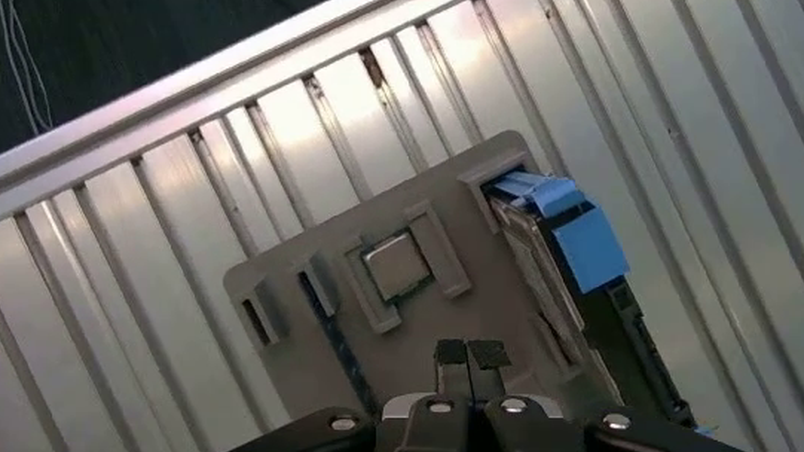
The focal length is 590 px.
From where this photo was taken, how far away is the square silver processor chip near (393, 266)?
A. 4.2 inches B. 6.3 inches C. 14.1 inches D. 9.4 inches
C. 14.1 inches
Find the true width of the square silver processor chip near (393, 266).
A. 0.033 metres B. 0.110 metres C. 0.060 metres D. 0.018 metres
A. 0.033 metres
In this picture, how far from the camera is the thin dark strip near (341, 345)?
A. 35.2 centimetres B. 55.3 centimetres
A. 35.2 centimetres
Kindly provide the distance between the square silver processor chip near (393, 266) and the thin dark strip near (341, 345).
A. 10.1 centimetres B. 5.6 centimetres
B. 5.6 centimetres
